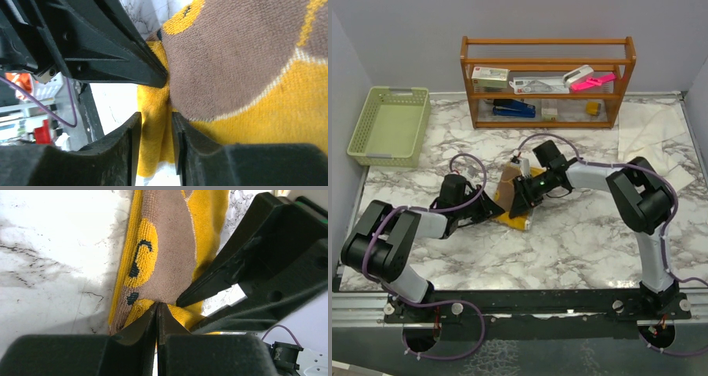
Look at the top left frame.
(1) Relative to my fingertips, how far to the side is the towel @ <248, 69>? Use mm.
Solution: right 52 mm
